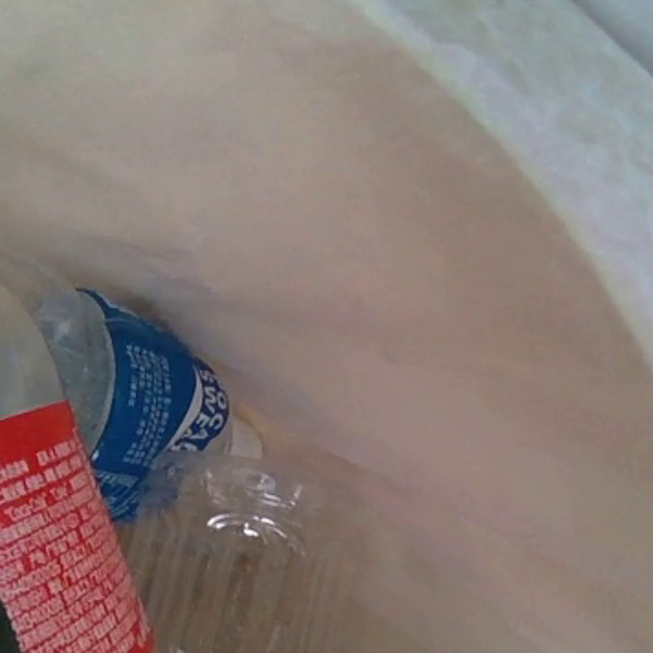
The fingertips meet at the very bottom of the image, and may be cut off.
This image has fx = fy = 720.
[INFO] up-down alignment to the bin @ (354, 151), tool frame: 5 cm up
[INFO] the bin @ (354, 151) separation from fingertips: 8 cm
